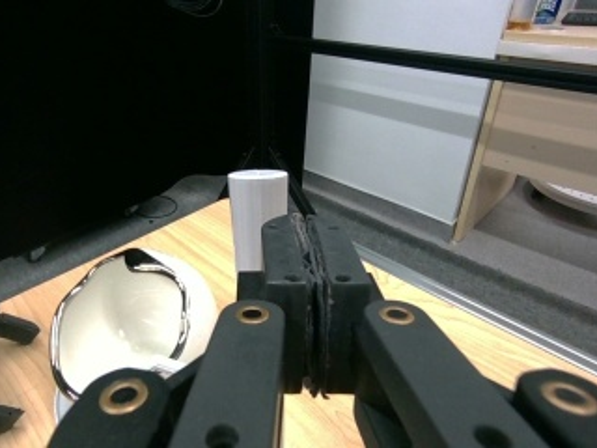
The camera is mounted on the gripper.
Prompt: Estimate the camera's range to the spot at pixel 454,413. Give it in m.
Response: 0.05

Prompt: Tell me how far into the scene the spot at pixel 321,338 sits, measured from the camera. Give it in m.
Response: 0.08

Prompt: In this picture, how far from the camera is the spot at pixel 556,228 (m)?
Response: 1.72

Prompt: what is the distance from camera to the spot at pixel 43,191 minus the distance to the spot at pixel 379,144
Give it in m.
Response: -0.28

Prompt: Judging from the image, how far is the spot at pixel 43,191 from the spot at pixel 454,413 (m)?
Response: 1.63

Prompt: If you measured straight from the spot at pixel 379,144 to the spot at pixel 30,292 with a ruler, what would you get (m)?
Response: 1.42

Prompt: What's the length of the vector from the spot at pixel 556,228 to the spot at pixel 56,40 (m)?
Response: 1.96

